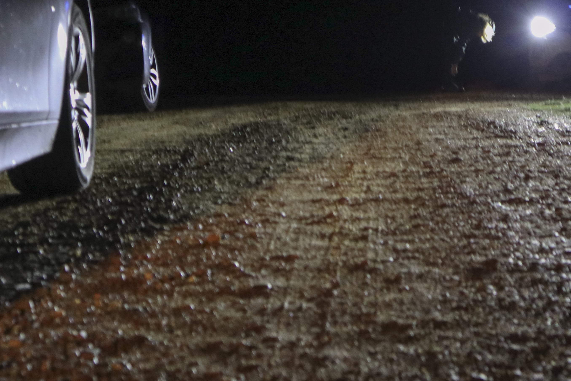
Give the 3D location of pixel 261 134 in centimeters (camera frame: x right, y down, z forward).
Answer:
(-21, -48, 820)

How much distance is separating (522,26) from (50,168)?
32.9 feet

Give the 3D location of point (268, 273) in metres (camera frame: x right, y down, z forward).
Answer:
(-0.06, 0.30, 3.47)

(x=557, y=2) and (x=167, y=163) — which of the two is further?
(x=557, y=2)

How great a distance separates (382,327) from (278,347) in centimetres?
34

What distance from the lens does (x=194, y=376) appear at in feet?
8.07

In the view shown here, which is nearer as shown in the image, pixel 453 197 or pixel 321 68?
pixel 453 197

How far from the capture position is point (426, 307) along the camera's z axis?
3003mm

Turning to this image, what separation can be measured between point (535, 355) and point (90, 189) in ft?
11.2

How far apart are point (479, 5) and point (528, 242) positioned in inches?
696

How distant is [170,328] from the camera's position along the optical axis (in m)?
2.86

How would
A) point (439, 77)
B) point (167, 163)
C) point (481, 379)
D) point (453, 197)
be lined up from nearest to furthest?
point (481, 379)
point (453, 197)
point (167, 163)
point (439, 77)

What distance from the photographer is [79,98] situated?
526cm

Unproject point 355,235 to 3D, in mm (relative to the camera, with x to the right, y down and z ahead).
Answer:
(299, 193, 4062)

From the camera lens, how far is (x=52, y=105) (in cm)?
458

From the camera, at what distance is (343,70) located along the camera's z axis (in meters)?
24.2

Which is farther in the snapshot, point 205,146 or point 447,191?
point 205,146

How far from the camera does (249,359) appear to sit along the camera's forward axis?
2579 mm

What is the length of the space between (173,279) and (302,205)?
4.80 feet

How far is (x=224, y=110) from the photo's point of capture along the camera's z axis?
11740 mm

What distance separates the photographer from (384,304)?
3.05m

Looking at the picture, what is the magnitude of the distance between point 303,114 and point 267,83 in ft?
32.1

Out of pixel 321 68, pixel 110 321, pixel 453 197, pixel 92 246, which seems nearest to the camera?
pixel 110 321
